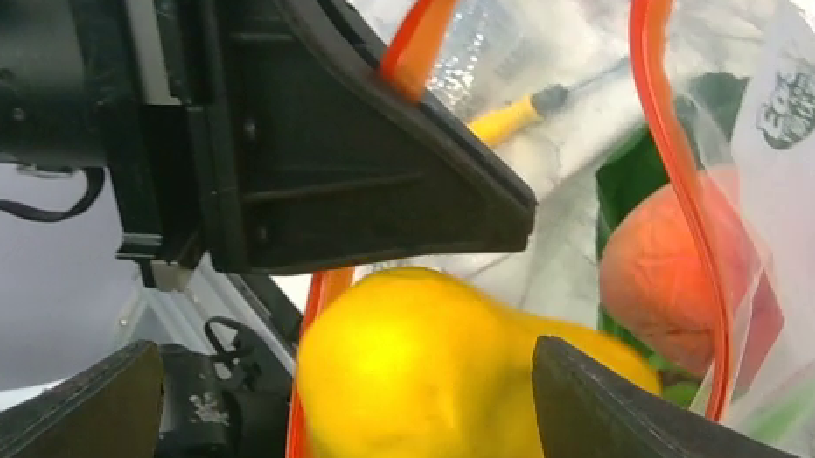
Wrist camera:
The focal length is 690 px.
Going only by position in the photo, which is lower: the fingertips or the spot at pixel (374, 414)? the spot at pixel (374, 414)
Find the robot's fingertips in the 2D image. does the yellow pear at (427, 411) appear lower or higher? lower
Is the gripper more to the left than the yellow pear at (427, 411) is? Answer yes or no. yes
